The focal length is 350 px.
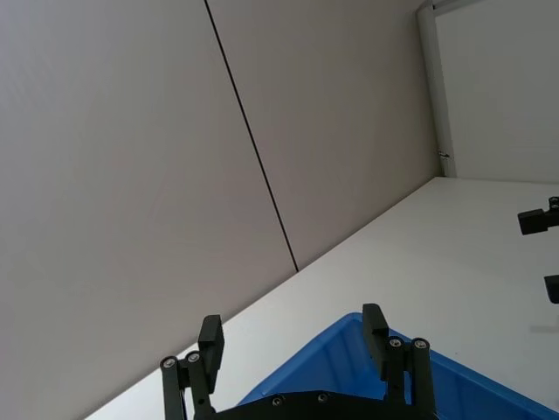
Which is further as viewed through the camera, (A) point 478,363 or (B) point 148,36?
(B) point 148,36

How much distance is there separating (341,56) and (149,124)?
348 millimetres

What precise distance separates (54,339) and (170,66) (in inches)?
14.30

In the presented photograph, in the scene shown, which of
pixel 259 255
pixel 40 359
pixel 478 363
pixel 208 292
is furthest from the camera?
pixel 259 255

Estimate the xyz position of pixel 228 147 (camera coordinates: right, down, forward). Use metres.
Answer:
(-0.077, -0.084, 0.504)

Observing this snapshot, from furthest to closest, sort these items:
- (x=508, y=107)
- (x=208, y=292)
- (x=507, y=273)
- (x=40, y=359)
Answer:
1. (x=508, y=107)
2. (x=208, y=292)
3. (x=507, y=273)
4. (x=40, y=359)

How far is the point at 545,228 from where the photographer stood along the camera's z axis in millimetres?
279

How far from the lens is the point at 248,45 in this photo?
50.0 centimetres

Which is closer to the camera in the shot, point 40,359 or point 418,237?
point 40,359

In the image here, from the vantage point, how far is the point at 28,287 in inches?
15.08

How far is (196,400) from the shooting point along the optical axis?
0.14m

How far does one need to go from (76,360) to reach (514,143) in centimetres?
77.1

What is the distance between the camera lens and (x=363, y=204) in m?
0.68

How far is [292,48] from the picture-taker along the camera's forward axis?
1.770 feet

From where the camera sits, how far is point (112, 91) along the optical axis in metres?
0.41

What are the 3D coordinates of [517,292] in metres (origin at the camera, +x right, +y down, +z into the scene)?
(0.281, 0.104, 0.405)

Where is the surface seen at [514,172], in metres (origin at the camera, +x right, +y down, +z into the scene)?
(0.443, -0.061, 0.645)

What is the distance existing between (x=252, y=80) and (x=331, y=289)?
0.33 m

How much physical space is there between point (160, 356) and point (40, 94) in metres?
0.36

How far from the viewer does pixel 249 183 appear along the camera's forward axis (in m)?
0.53

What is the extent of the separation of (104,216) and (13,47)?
0.20 m

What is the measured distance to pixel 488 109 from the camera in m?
0.63

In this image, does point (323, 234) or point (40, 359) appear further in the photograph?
point (323, 234)
